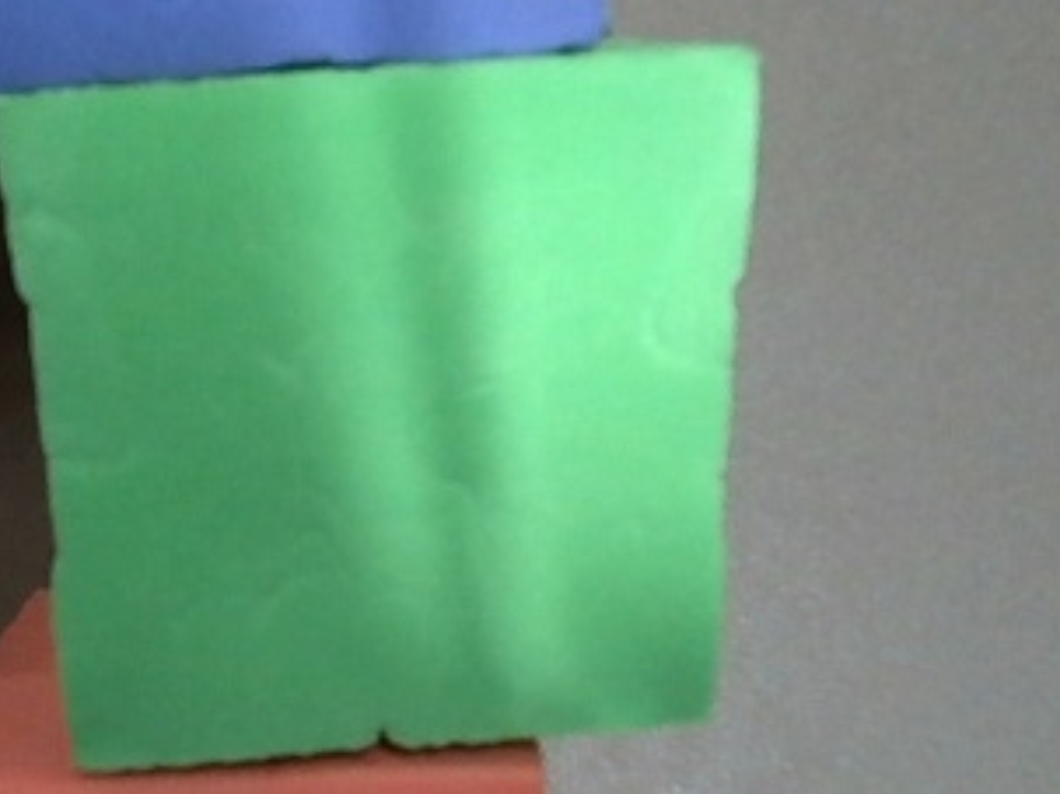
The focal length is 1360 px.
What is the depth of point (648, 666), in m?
0.113
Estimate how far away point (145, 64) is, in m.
0.099
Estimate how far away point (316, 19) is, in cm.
9.8
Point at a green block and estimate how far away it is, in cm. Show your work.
Pixel: (386, 327)
Endpoints: (43, 433), (730, 379)
Size in the image = sqrt((730 - 43)**2 + (433 - 379)**2) = 689 px
True size ~ 5.4 cm
Depth = focal length * true size / size in the image = 1360 * 5.4 / 689 = 10.7 cm
